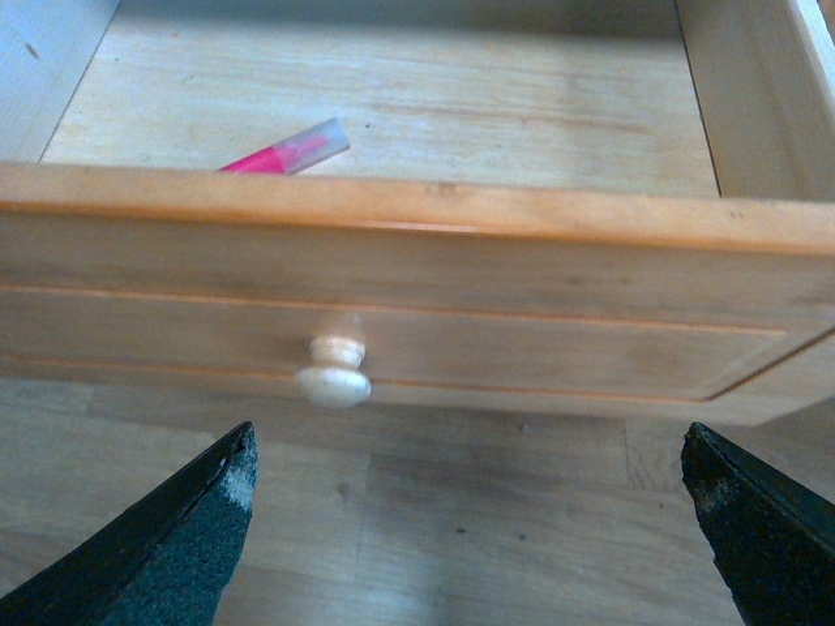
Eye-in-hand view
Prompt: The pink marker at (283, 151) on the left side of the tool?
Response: Yep

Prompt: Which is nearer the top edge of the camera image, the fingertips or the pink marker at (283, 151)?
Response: The pink marker at (283, 151) is nearer the top of the camera image than the fingertips.

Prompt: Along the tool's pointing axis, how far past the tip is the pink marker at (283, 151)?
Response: Roughly 7.0 inches ahead of the tips.

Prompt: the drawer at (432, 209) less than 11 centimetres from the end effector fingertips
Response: Yep

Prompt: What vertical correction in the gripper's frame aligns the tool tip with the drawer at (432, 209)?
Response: The gripper should go 1.4 inches up.

